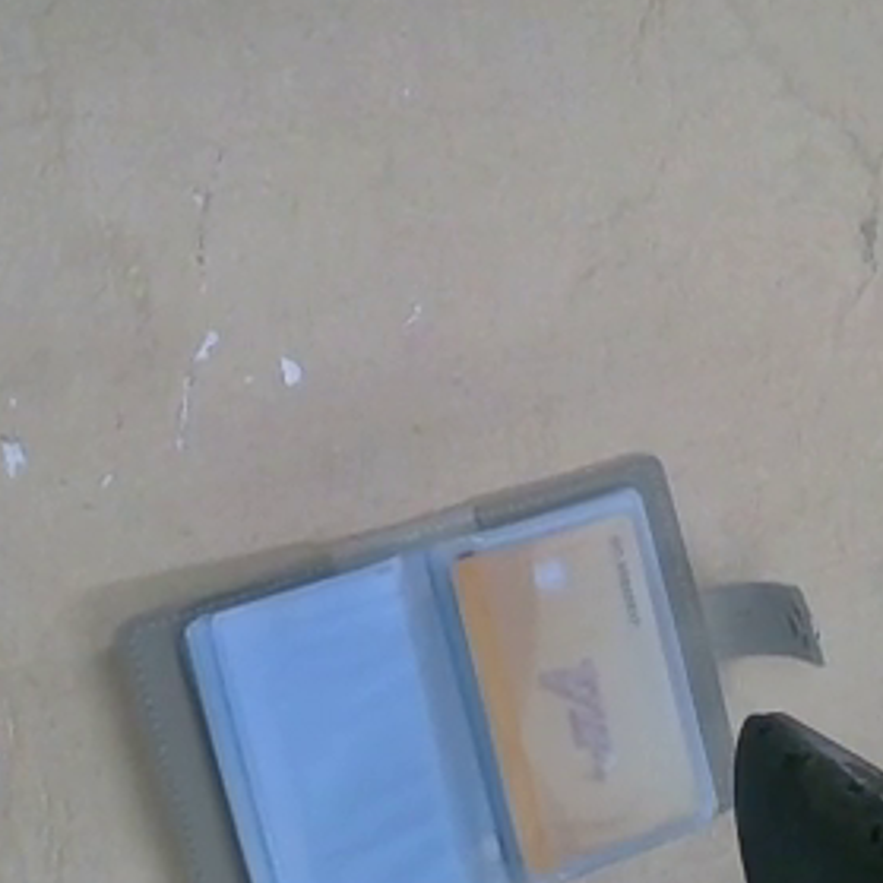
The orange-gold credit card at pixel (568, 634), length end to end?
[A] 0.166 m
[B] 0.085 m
B

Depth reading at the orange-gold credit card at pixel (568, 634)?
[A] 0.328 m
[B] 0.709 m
A

